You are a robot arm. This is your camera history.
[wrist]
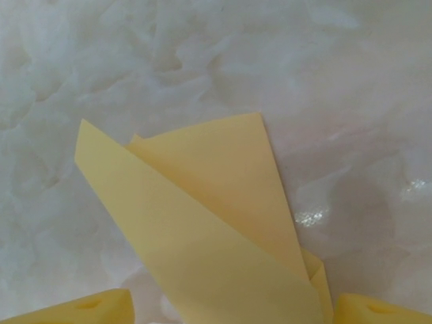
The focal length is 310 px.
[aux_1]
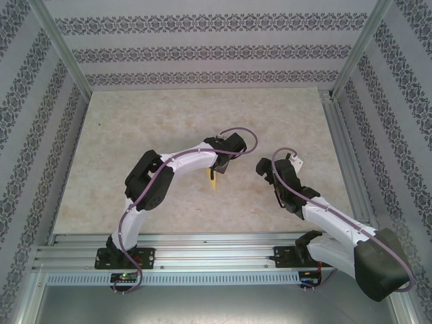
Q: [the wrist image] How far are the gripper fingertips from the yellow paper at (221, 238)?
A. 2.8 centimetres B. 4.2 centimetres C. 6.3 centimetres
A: A.
